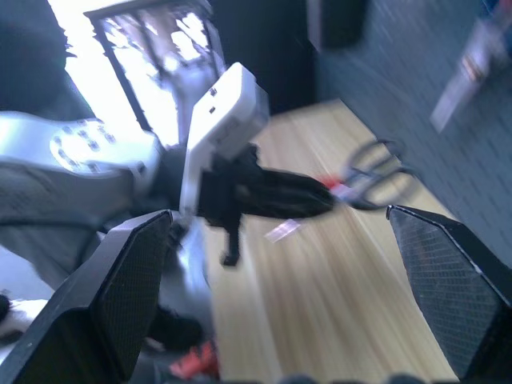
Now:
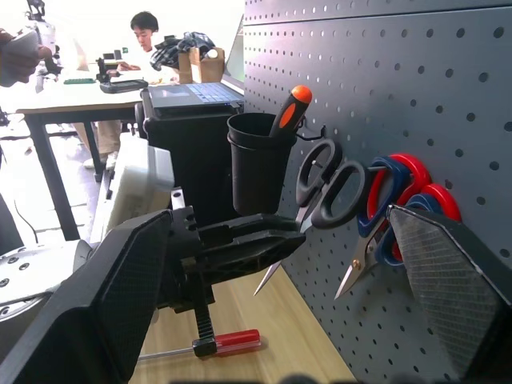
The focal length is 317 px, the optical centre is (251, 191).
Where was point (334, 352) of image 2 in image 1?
[433, 198]
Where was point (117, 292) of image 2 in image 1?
on the gripper
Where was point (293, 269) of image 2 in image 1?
[384, 125]
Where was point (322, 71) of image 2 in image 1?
out of view
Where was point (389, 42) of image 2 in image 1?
out of view
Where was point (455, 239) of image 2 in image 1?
on the gripper
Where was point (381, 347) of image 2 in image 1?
[498, 177]
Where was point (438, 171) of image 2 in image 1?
out of view
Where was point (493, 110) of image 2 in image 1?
out of view
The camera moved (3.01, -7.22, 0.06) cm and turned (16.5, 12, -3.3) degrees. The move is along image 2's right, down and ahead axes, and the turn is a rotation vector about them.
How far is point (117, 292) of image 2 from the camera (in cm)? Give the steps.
Same point in image 1: it moves with the camera, so can't triangulate
Depth ≈ 6.7 cm
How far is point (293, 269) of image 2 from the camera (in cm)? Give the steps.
Same point in image 1: (384, 125)
Lens distortion: small
With the camera's turn undone = (384, 125) rotated by (-16.5, -12, 3.3) degrees = (310, 224)
Disparity in y = 224 - 269 = -45 px
Pixels from centre = 224 - 191 = 33 px
Depth = (focal length * move down - pixels from centre * move ahead) / disparity = (317 * (-7.22) - 33 * 0.06) / (-45) = (-2288.74 - 1.98) / (-45) = -2290.72 / (-45) = 50.9 cm
